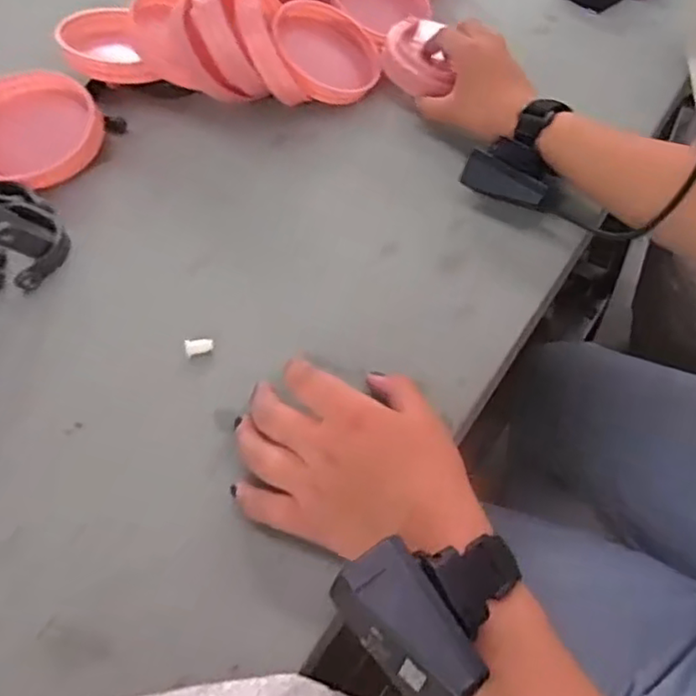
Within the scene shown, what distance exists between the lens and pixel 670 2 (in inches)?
22.78

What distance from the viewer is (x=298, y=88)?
0.522 metres

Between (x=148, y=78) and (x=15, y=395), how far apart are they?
287 millimetres

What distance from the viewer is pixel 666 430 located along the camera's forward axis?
18.71 inches

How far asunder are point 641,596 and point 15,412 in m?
0.421

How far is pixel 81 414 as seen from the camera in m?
0.426

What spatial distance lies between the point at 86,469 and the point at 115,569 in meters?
0.062

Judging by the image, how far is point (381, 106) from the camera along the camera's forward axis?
538 millimetres

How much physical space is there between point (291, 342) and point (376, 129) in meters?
0.206

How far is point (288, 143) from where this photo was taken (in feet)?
1.699

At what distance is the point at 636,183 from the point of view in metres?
0.397

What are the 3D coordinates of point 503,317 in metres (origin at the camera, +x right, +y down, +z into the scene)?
(0.112, -0.023, 0.429)

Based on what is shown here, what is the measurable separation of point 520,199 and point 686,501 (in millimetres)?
268

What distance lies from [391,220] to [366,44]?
223 millimetres

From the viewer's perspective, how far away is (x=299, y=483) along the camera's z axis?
1.167ft

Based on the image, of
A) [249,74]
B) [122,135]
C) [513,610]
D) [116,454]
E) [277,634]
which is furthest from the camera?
[122,135]

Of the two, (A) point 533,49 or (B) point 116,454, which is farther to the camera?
(A) point 533,49

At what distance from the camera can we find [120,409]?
42.5 centimetres

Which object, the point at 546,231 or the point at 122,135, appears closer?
the point at 546,231

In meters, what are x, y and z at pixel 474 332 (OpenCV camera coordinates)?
(0.090, -0.012, 0.426)

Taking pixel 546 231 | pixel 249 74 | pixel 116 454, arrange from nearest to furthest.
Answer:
pixel 116 454, pixel 546 231, pixel 249 74

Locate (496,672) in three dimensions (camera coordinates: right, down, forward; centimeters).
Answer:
(7.0, 14.1, 29.2)

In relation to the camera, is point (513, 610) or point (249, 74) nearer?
point (513, 610)
